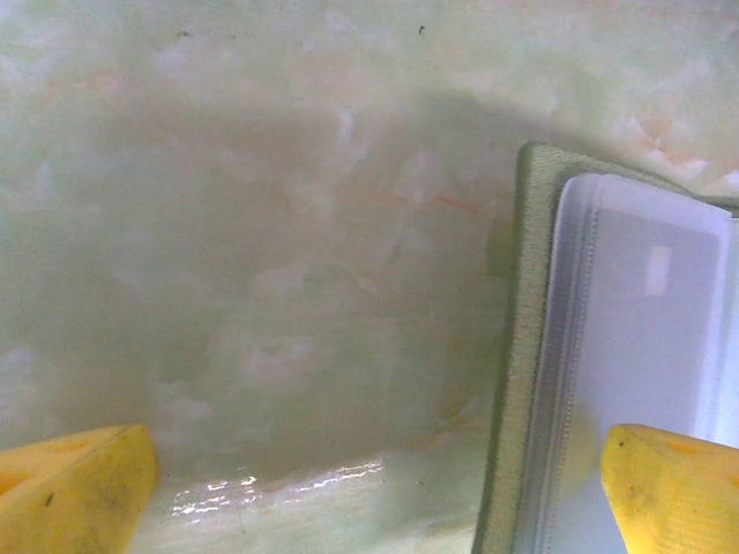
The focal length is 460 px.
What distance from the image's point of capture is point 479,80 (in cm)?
10.8

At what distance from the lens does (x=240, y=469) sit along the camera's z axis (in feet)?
0.328

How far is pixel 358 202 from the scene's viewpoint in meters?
0.102

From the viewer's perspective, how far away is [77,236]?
0.087m

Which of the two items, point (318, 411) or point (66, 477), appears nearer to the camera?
point (66, 477)

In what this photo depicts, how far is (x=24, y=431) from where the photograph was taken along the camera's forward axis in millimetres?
87

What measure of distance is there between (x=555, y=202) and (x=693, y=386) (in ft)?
0.240

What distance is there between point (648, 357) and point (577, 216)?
4.5 centimetres

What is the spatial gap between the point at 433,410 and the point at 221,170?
7.5 cm

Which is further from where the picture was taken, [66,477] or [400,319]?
[400,319]

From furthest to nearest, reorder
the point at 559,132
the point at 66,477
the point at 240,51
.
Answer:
the point at 559,132 → the point at 240,51 → the point at 66,477

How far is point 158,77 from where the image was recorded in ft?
0.289

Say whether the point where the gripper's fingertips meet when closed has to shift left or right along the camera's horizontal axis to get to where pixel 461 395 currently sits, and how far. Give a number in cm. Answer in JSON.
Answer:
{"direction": "right", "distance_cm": 2.2}

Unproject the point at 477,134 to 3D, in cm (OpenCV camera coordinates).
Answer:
(2.6, -3.4, 10.9)

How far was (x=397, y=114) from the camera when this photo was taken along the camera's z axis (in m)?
0.103

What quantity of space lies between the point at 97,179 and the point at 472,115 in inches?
3.24

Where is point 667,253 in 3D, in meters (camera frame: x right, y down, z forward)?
(0.078, -0.006, 0.118)

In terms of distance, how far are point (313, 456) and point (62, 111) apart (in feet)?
0.287

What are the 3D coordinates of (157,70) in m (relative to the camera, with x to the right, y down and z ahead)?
(-0.041, -0.040, 0.088)

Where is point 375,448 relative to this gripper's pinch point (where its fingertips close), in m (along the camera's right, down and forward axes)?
(0.000, 0.012, 0.014)

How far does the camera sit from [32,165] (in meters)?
0.083

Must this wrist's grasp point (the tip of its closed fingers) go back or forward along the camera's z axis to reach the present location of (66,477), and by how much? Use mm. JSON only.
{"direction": "back", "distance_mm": 25}

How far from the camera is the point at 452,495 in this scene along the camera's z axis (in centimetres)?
11.6

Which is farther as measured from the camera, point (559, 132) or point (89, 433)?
point (559, 132)

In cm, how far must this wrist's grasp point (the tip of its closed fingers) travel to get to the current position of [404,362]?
1.8

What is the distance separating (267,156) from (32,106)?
4.3 centimetres

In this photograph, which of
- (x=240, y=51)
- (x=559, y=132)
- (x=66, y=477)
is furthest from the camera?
(x=559, y=132)
